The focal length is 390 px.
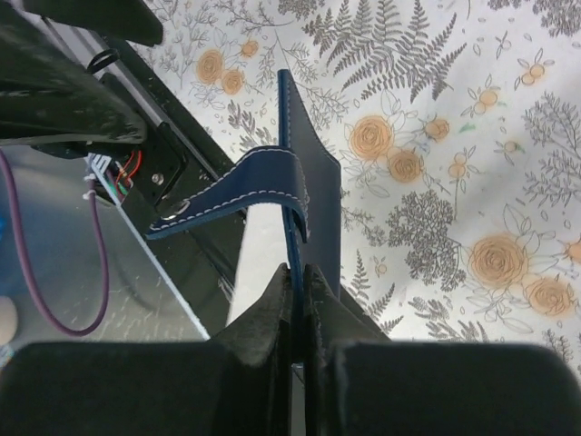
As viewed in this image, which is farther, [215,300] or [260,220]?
[215,300]

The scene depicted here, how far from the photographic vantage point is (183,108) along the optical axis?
469 mm

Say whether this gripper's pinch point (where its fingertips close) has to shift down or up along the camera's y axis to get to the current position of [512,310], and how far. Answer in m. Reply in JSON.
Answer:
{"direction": "down", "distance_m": 0.049}

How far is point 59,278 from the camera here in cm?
57.3

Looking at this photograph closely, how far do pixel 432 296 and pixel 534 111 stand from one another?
0.531 feet

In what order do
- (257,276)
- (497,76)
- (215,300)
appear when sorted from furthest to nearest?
(215,300) > (497,76) > (257,276)

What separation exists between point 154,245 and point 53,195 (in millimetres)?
234

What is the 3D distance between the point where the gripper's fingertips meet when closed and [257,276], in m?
0.058

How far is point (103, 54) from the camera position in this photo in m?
0.538

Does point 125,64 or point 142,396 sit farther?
point 125,64

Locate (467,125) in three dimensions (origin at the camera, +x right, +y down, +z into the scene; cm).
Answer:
(14.2, -7.4, 31.1)

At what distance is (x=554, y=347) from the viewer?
274 mm

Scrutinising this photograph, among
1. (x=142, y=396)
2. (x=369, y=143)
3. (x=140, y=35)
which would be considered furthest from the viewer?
(x=369, y=143)

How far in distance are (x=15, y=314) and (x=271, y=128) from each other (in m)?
0.527

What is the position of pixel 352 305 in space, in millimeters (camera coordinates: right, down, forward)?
(56, 79, 352)

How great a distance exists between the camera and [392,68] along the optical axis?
343mm

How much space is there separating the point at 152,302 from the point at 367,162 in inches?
11.99

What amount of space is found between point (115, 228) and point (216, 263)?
0.173 m

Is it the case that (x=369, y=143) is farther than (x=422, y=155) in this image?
Yes

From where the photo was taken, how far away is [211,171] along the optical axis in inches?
17.43

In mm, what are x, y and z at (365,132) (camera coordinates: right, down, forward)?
(68, -77, 354)

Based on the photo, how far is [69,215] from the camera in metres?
0.568

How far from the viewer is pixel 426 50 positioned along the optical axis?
0.330 meters

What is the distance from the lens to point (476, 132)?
12.09 inches

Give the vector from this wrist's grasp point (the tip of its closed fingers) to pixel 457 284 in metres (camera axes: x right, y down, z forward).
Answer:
(0.130, 0.033, 0.160)

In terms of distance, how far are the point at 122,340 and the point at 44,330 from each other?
17.1cm

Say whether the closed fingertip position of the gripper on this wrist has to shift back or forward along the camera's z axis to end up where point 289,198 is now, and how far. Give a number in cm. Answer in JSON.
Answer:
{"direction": "back", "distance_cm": 3.4}
